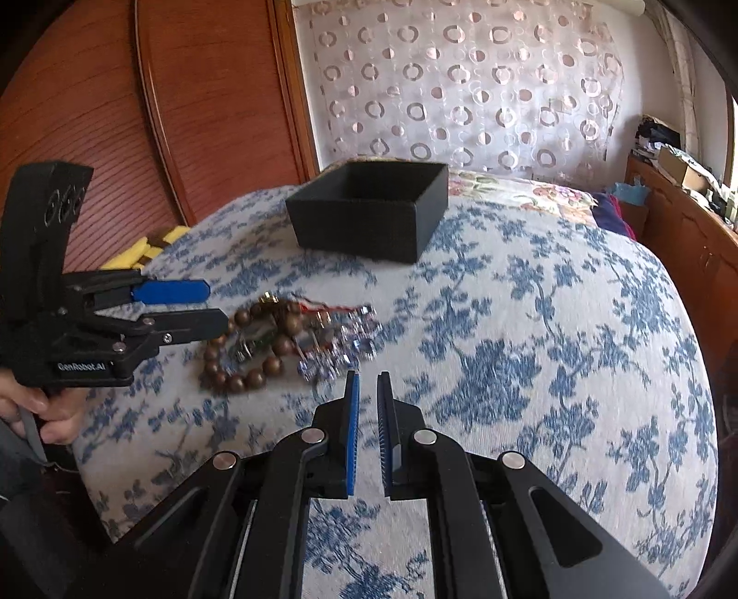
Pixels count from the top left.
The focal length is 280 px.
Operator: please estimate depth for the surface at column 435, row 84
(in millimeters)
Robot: It's 1456 mm away.
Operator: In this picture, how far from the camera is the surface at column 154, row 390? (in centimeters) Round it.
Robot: Roughly 17 cm.
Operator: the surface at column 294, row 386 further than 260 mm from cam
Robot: no
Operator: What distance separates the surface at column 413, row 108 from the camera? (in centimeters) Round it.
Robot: Close to 165 cm.
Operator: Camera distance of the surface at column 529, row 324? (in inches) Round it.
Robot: Maybe 7 in.
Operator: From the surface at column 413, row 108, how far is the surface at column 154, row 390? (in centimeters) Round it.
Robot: My estimate is 217 cm.
